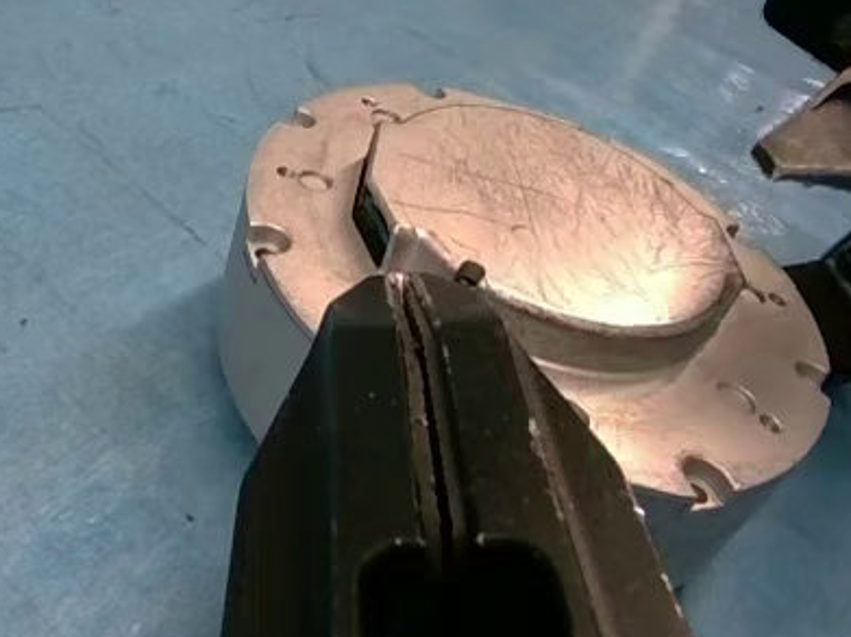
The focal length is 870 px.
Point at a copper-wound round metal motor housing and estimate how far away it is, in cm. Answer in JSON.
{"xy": [671, 329], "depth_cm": 12.1}
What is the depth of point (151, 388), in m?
0.140
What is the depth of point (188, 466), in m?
0.130
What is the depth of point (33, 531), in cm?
11.4
